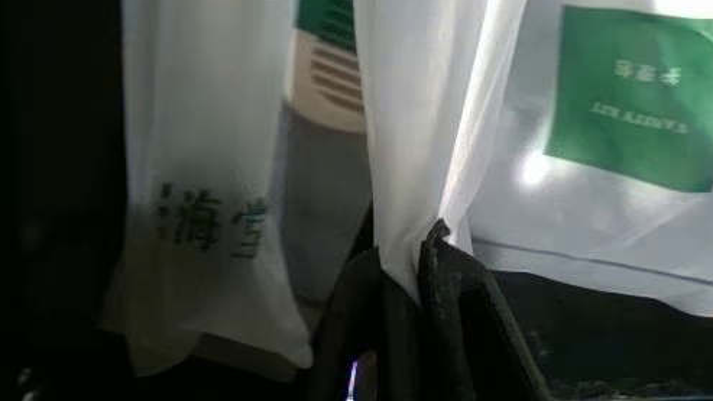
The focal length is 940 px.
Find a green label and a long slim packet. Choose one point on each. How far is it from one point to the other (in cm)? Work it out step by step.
Green label: pixel (652, 90), depth: about 15.7 cm
Long slim packet: pixel (450, 5), depth: about 13.3 cm
Gap across the image: about 3.7 cm
Depth gap = 15.7 - 13.3 = 2.4 cm
Straight-line distance = sqrt(gap across the image^2 + depth gap^2) = sqrt(3.7^2 + 2.4^2) = 4.4 cm
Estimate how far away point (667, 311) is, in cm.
19.4
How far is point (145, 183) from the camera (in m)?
0.159
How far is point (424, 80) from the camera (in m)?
0.134
